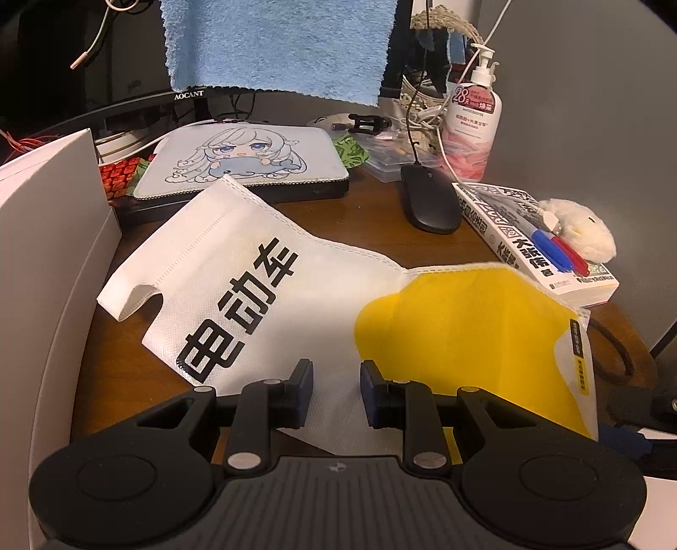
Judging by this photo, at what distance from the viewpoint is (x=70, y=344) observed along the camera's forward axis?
13.9cm

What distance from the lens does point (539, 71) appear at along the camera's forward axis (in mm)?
272

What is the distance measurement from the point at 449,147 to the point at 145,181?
36.4 centimetres

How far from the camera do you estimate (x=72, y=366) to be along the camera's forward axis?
0.14m

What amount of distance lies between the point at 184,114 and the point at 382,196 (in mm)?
359

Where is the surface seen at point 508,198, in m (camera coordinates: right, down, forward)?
(0.189, -0.108, 0.302)

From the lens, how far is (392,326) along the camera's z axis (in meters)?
0.18

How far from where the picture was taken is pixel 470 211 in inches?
11.73

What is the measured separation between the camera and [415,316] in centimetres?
17.8

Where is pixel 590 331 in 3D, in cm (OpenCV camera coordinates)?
(22.1, 3.1, 20.9)

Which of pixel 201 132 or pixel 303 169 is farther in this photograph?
pixel 201 132

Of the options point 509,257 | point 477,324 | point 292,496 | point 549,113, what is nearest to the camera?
point 292,496

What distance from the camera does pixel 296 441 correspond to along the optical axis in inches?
5.36

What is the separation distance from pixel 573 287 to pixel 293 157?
29.6 cm

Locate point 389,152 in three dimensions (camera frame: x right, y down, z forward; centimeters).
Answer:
(6.6, -18.7, 37.7)

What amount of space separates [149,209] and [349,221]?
0.19 meters

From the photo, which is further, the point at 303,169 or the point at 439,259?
the point at 303,169

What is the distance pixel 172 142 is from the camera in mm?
319

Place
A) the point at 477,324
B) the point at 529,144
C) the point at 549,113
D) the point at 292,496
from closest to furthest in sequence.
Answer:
1. the point at 292,496
2. the point at 477,324
3. the point at 549,113
4. the point at 529,144

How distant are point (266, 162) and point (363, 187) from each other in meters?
0.11

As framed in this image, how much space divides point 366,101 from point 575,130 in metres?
0.29

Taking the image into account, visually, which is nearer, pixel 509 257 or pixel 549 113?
pixel 509 257

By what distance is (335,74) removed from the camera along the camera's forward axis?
1.145 feet
